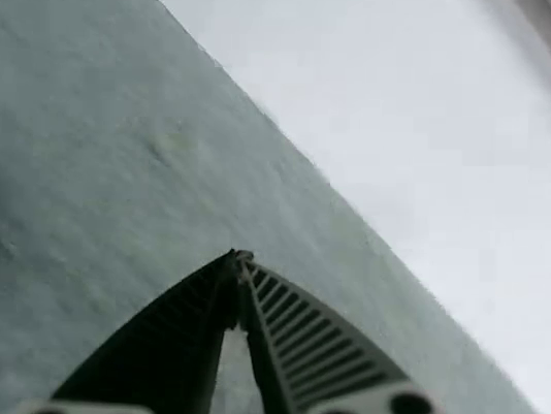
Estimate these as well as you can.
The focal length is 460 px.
Question: In terms of depth, which comes first from the camera: the spot at pixel <441, 307> or the spot at pixel <122, 136>? Answer in JSON.
Answer: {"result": "spot at pixel <122, 136>"}

Question: The spot at pixel <154, 184> vs the spot at pixel <375, 145>, which is nearer the lens? Answer in JSON.
Answer: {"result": "spot at pixel <154, 184>"}

Question: which one is more distant the spot at pixel <150, 119> or the spot at pixel <493, 88>
Answer in JSON.
Answer: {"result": "spot at pixel <493, 88>"}

Question: distance from the spot at pixel <122, 136> to the spot at pixel <147, 282> in meters? Answer in JSON.
Answer: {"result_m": 0.099}

Question: Tell me if the spot at pixel <147, 282> is beyond 0.11 m from the camera. Answer in JSON.
Answer: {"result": true}

